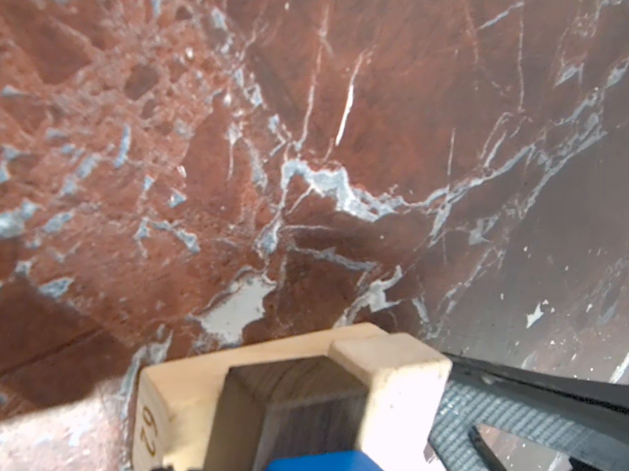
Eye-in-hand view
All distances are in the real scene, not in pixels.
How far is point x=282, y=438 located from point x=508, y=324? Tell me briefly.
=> approx 14.8 centimeters
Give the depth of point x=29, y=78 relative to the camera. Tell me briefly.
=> About 7.3 centimeters.
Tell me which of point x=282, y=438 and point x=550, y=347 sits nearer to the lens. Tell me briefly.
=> Point x=282, y=438 sits closer.
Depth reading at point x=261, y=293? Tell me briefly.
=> The camera is 12.6 centimeters from point x=261, y=293.
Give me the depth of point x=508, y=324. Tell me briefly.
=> It's about 22.5 centimeters away.
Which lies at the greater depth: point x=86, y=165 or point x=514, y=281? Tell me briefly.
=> point x=514, y=281
